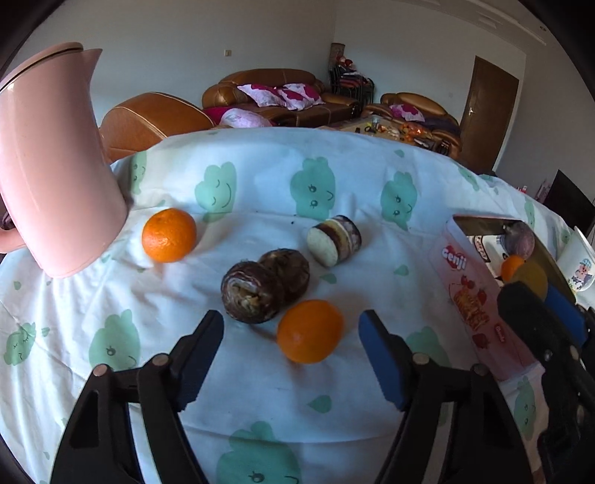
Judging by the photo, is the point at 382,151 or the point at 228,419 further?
the point at 382,151

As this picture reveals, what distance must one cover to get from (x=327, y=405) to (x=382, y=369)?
2.01 inches

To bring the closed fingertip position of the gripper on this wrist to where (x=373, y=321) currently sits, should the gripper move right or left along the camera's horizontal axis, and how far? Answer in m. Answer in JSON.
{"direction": "right", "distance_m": 0.039}

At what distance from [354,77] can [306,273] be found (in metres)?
4.094

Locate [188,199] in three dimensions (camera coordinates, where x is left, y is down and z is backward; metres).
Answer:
(0.106, -0.057, -0.214)

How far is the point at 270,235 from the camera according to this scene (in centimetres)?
19.6

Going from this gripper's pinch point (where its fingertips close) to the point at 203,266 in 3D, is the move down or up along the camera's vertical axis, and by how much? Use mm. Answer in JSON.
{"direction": "up", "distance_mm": 25}

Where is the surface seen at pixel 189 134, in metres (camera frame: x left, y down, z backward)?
(0.120, -0.142, -0.223)

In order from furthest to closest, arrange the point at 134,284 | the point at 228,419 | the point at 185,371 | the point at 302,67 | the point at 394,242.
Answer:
the point at 302,67 > the point at 394,242 > the point at 134,284 > the point at 228,419 > the point at 185,371

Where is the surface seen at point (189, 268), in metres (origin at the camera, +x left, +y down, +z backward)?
(0.079, 0.011, -0.166)

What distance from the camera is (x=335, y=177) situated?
0.682 feet

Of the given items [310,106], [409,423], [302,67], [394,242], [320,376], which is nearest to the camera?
[409,423]

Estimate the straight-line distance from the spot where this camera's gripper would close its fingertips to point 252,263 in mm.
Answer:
38

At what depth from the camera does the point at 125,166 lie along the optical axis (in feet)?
0.713

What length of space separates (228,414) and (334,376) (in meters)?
0.065

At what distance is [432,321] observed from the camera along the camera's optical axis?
0.467ft

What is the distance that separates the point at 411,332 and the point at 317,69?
4.340 metres

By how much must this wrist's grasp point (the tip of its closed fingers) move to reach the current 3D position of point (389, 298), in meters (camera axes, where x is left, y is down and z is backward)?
(-0.074, -0.002, -0.026)

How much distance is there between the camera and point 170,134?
761 mm

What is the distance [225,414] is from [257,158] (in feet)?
0.685

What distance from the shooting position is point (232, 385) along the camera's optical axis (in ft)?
0.362

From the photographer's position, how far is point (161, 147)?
0.208m

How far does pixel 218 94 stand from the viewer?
1.788 m

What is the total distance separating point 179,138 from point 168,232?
0.456ft

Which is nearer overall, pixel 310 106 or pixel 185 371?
pixel 185 371

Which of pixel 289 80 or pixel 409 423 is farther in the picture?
pixel 289 80

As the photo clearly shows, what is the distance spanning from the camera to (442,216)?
215 mm
